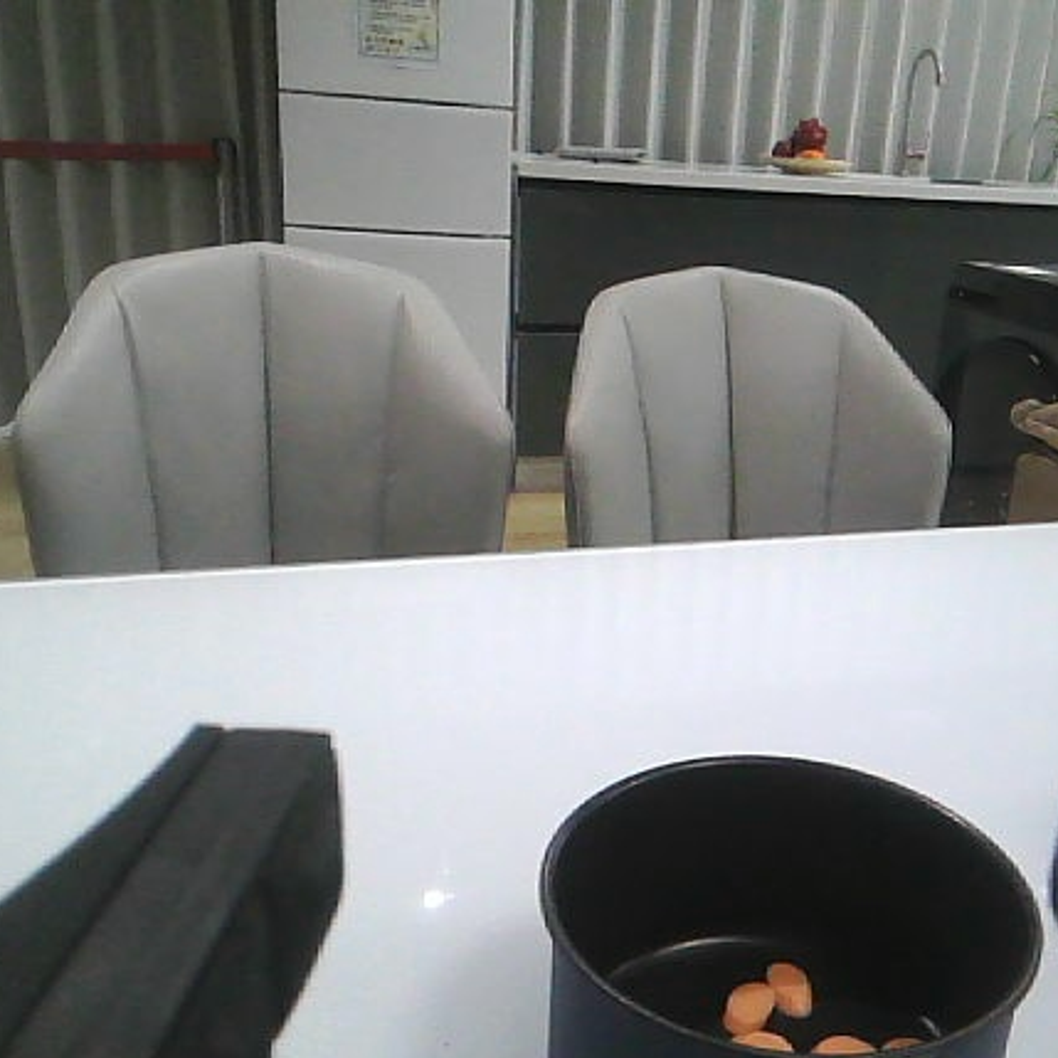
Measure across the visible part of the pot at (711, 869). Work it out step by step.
Actual size ≈ 15.6 cm
Edges: (554, 974), (1035, 967)
Size in pixels = sqrt((1035 - 554)^2 + (974 - 967)^2) = 481 px
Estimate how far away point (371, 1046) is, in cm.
45.8
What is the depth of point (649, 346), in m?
1.41
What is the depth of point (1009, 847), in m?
0.63
